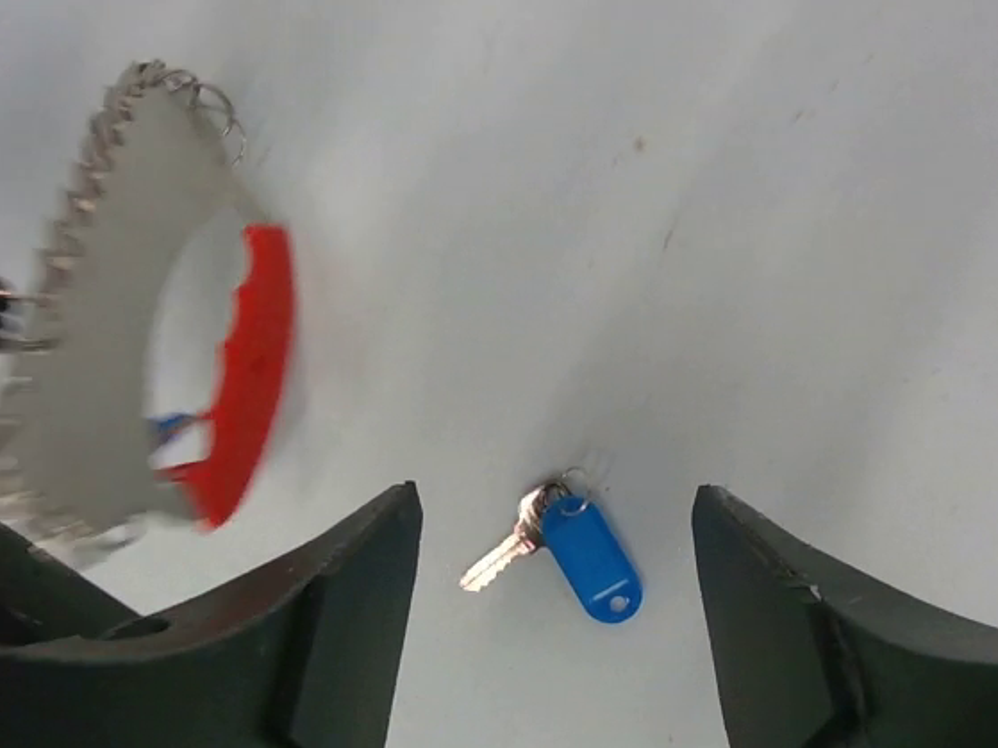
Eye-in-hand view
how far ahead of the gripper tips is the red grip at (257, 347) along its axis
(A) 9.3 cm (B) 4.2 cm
A
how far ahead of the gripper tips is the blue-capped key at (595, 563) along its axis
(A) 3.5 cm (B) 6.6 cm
A
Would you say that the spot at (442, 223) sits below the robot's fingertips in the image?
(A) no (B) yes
A
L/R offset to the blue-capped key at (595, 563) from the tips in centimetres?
right: 1.3 cm
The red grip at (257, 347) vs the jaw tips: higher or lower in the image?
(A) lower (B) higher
B
